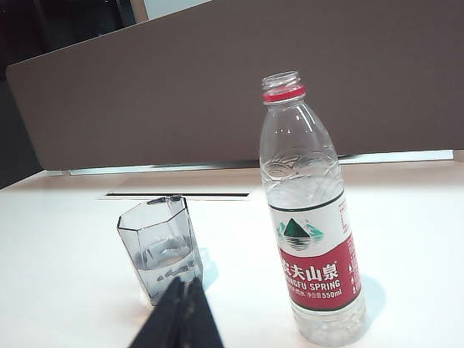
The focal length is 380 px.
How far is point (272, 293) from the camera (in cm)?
40.2
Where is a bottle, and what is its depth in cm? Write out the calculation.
Location: (300, 170)
Edge pixels: (272, 218), (345, 201)
Apparent size = √((345 − 272)² + (218 − 201)²) = 75 px
Actual size ≈ 5.8 cm
Depth = focal length × actual size / apparent size = 380 × 5.8 / 75 = 29.4 cm
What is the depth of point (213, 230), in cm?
57.2
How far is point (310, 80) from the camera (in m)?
0.66
